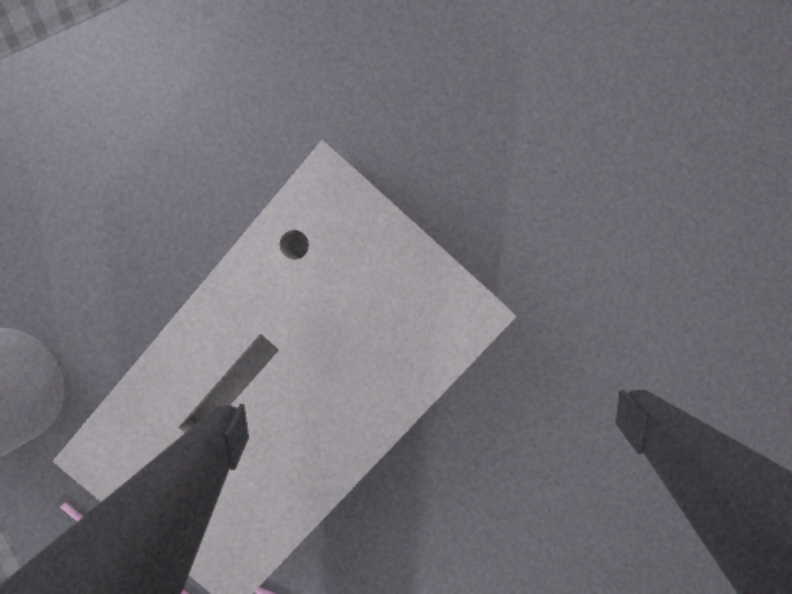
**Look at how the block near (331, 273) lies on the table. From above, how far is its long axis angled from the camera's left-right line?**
48°

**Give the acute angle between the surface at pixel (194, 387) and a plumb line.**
90°

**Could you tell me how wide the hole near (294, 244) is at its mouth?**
14 mm

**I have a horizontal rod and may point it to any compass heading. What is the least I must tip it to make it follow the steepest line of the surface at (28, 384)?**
89°

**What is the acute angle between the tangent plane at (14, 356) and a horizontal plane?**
89°

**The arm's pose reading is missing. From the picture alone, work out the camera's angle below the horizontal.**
82°

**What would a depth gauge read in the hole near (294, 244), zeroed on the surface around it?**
17 mm

